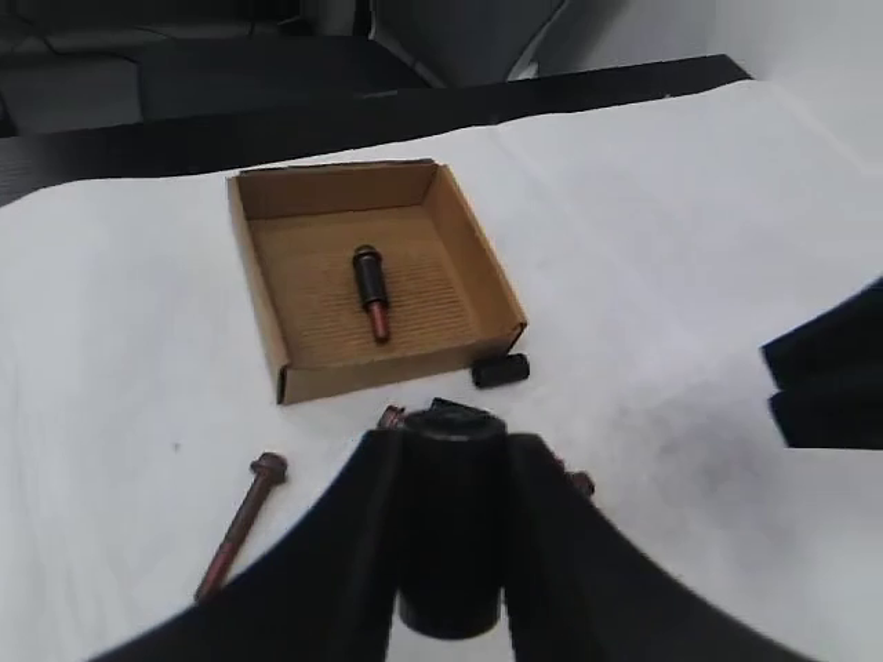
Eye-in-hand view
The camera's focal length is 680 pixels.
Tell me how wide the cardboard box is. 16.0 centimetres
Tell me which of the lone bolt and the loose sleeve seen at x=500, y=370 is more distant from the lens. the loose sleeve
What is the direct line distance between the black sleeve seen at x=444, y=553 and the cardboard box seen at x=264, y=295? 30.4 centimetres
